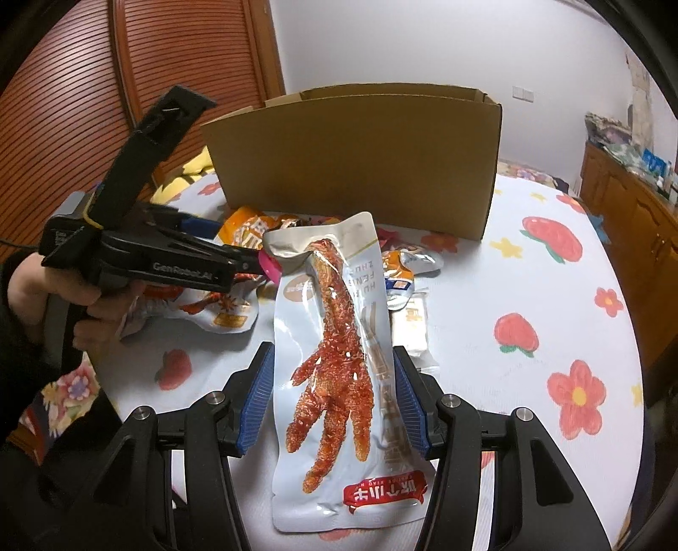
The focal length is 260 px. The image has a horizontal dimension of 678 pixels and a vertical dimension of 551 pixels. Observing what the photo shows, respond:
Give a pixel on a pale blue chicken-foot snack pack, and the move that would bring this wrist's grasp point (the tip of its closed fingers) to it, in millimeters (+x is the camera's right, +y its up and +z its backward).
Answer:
(339, 347), offset (2, 6, 12)

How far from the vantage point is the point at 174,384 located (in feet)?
0.481

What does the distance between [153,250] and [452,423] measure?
143mm

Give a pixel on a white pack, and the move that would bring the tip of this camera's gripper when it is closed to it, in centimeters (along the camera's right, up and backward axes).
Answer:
(409, 326), offset (4.2, 1.1, -1.2)

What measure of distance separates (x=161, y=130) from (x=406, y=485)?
196mm

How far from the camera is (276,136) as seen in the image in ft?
0.695

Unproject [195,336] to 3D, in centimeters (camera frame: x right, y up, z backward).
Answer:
(-10.4, -4.2, -17.5)

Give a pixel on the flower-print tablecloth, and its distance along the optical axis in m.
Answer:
(551, 296), 0.149 m

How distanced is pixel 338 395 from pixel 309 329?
36mm

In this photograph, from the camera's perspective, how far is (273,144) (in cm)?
22.1

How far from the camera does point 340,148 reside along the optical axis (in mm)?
198

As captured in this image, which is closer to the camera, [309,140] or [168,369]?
[168,369]

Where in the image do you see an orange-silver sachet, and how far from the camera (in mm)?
(402, 271), 174 mm

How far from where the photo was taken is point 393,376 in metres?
0.107

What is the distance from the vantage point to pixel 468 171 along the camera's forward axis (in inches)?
6.52

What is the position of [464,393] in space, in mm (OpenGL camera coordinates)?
(72, -62, -120)

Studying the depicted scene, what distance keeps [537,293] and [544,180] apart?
4.144ft

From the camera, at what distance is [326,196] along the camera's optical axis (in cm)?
24.4

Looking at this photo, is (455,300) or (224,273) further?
(455,300)

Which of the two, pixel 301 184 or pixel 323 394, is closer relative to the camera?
pixel 323 394

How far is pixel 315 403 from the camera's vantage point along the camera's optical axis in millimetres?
104
